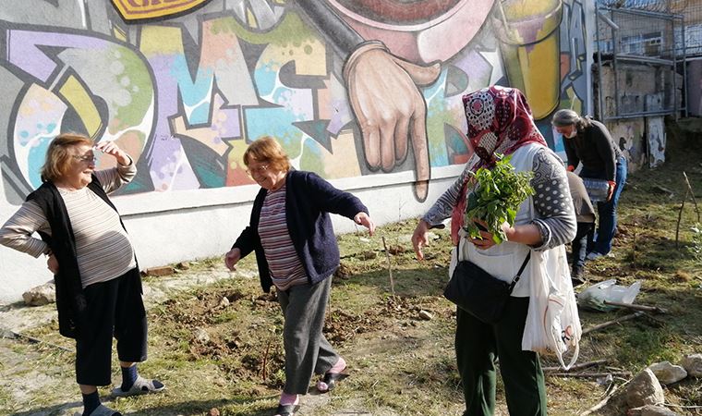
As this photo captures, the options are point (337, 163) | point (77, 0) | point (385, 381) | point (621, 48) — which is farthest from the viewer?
point (621, 48)

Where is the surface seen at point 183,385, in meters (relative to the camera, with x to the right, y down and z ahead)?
(-1.19, 1.26, 4.18)

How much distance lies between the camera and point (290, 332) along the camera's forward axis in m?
3.52

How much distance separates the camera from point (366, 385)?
13.5 ft

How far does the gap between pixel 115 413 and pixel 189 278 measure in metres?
3.22

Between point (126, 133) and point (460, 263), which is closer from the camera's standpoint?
point (460, 263)

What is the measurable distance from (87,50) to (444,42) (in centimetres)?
602

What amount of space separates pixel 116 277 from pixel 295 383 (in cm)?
127

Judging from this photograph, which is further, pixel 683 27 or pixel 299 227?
pixel 683 27

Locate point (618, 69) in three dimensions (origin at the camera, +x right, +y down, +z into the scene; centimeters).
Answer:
(646, -334, 1416)

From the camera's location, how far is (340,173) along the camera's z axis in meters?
8.88

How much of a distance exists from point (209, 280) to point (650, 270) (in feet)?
17.0

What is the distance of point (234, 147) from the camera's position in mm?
7754

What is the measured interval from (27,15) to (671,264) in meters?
7.82

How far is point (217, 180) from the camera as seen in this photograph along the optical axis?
759 cm

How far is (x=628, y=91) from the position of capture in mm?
14633

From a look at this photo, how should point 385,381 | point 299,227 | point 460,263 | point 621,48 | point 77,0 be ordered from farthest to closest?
1. point 621,48
2. point 77,0
3. point 385,381
4. point 299,227
5. point 460,263

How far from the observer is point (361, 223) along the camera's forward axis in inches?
132

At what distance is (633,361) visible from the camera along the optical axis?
4.47 metres

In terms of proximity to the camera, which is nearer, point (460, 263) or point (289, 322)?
point (460, 263)

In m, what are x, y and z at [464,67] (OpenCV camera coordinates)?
(2.05, -2.55, 10.61)

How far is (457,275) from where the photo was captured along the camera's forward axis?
2.84 metres

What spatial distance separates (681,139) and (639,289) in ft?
40.6
